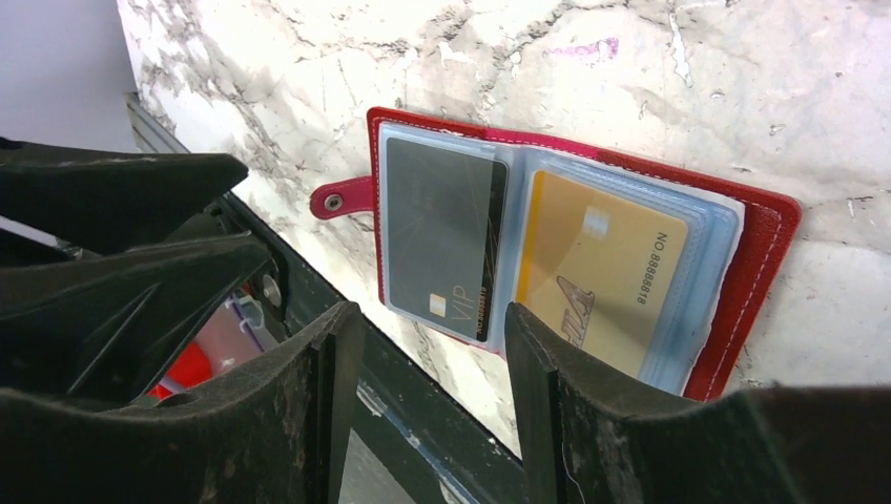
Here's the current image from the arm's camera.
Question: Test item: indicate whether the card holder at pixel 512,210 is located left or right of the gripper.
Answer: right

Question: Along the direction of approach, how far does the card holder at pixel 512,210 lie ahead of the tips, in cm?
Answer: 4.1

